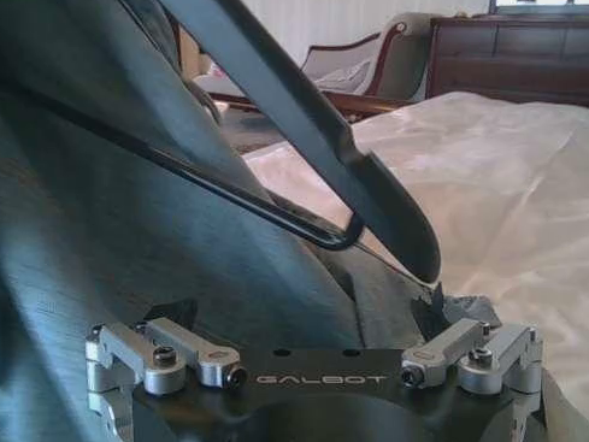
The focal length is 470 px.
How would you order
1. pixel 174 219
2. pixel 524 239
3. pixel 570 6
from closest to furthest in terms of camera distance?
pixel 174 219 → pixel 524 239 → pixel 570 6

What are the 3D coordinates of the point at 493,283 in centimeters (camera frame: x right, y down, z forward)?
(20.2, 6.4, 48.7)

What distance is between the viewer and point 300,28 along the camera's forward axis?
13.013 feet

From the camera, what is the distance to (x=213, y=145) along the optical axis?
233mm

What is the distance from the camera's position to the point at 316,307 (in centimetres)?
24.6

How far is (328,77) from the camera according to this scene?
130.23 inches

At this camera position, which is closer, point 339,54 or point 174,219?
point 174,219

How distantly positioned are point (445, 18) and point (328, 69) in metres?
1.13

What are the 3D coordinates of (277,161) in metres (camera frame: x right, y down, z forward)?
(-0.028, -0.098, 0.778)

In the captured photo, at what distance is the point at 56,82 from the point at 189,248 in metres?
0.10

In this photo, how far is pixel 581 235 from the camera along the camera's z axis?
0.56m

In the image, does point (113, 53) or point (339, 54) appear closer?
point (113, 53)

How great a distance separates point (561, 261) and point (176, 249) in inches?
17.81

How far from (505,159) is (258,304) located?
0.71m

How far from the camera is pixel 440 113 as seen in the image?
1.20m

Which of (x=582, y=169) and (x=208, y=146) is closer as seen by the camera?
(x=208, y=146)

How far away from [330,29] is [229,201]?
391.9cm

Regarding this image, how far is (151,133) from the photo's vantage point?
23.2 centimetres

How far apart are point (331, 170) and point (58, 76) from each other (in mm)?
145

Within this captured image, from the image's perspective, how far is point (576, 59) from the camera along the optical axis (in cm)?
253.4

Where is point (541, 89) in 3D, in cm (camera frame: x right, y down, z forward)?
(140.9, -75.1, 267.2)

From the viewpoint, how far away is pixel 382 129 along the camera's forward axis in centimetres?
105.2

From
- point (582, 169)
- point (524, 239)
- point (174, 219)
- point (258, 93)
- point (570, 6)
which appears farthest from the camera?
point (570, 6)
